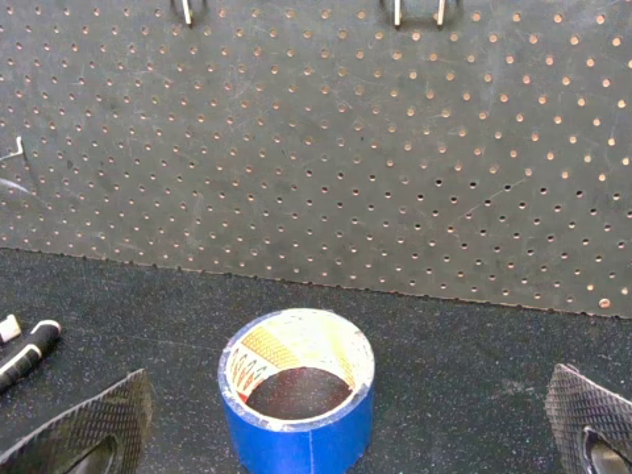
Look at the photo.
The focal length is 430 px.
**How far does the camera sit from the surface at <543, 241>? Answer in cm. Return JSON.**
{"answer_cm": 31.7}

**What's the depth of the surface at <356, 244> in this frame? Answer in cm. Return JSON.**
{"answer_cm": 36.2}

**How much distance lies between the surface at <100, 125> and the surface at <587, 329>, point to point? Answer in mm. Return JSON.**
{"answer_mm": 433}

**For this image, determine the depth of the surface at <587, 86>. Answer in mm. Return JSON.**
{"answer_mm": 271}

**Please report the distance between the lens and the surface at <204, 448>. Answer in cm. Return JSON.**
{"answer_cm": 25.4}

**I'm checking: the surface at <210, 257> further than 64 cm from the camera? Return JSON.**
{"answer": false}

